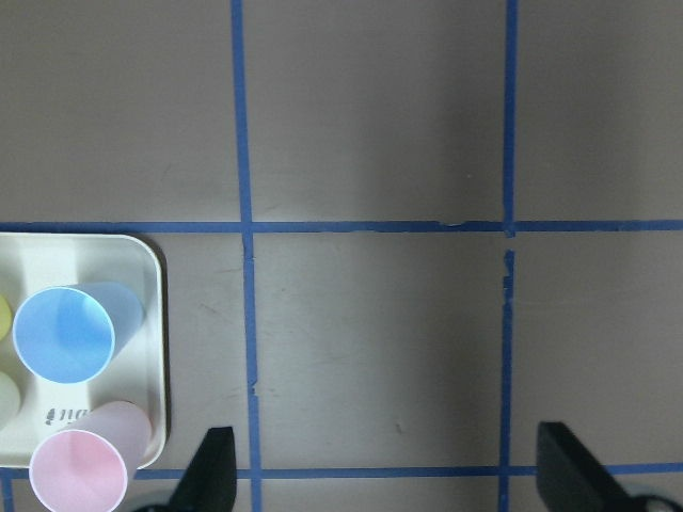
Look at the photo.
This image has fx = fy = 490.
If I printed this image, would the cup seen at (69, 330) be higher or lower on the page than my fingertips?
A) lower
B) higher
B
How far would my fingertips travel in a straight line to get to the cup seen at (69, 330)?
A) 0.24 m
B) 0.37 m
B
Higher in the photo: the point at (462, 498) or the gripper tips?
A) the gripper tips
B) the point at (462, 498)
A
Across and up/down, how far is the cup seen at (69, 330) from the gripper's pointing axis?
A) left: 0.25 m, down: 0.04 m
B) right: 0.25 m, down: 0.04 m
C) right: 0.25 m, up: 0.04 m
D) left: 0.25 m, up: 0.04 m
A
